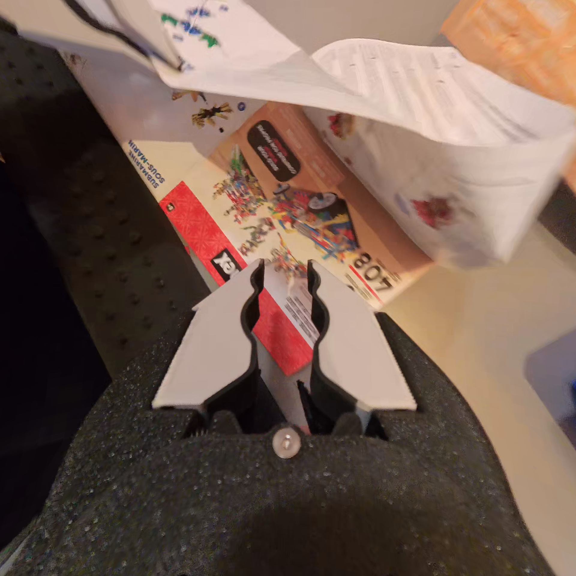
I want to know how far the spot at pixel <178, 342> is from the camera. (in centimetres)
8.0

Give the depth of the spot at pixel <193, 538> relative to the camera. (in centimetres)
3.9

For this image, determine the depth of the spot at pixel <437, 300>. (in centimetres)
18.4

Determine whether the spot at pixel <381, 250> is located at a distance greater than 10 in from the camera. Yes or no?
no

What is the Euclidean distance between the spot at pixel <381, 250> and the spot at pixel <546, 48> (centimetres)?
16.3

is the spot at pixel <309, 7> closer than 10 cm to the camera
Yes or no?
no

